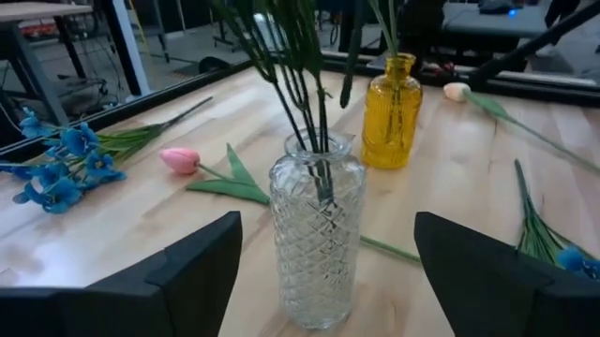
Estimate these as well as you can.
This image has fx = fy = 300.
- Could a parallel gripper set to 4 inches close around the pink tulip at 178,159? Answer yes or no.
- Yes
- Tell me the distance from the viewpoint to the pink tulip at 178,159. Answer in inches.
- Approx. 14.1 inches
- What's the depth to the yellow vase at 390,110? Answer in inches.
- Approx. 13.5 inches
